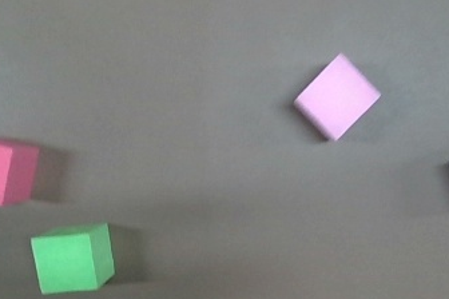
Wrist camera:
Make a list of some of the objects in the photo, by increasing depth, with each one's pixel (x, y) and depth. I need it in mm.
light pink cube: [337, 98]; 516 mm
green cube: [78, 258]; 521 mm

